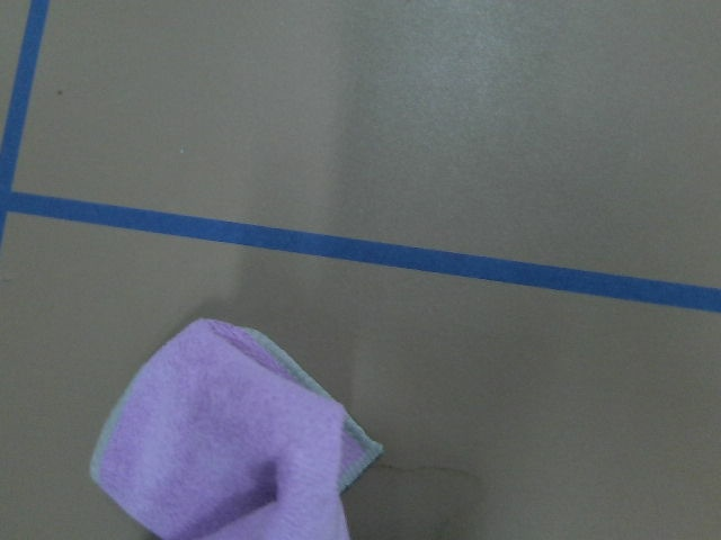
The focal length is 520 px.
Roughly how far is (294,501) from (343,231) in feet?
0.399

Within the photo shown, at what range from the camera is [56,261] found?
0.818 ft

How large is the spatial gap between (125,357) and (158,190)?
8.0 cm

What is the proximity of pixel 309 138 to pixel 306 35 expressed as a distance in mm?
50

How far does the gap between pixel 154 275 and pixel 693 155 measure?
0.247 metres

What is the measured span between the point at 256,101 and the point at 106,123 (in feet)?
0.245

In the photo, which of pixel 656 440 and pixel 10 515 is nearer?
pixel 656 440

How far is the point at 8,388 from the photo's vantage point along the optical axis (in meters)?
0.248

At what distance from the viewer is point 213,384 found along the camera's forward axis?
187 millimetres

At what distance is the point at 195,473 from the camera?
0.635 feet

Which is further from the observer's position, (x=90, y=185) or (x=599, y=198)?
(x=90, y=185)

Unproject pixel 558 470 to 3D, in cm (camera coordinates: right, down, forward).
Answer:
(8.4, 8.6, 22.2)

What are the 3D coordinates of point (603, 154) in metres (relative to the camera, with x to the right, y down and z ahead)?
(0.106, -0.050, 0.229)

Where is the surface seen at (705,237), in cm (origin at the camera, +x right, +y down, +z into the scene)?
(14.7, -1.3, 22.3)

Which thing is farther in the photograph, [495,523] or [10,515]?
[10,515]

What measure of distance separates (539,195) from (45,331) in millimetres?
238

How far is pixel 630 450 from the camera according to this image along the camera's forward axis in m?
0.220

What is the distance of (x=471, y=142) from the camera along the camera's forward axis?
0.770ft

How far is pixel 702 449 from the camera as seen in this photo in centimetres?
21.7

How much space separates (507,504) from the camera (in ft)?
0.731

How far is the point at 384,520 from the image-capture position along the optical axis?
0.745ft
